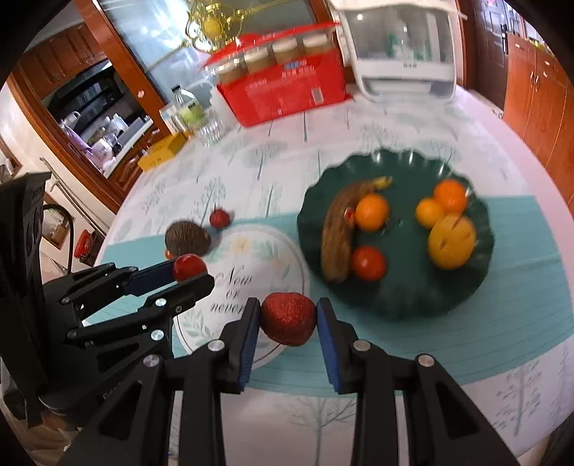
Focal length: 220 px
What's the distance to pixel column 390, row 239 from the camera position, in inches? Answer in JSON.

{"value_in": 9.0}

What distance separates pixel column 226, row 361 from pixel column 390, row 239, in inches? Answer in JSON.

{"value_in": 8.5}

Find the distance between pixel column 190, row 167 and the camera. Use inches. Answer in JSON.

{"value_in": 19.9}

Tell me which of pixel column 357, row 73 and pixel column 185, row 231 is more distant from the lens. Answer in JSON.

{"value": "pixel column 357, row 73"}

Distance from pixel column 190, row 167 to pixel column 185, row 231, in inches? Answer in JSON.

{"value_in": 12.2}

Pixel column 357, row 73 to pixel column 187, row 185, how far, in inches? Answer in JSON.

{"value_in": 18.6}

If I'm looking through this camera, how far away is pixel column 226, row 361, in inches? Answer in JSON.

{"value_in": 3.0}

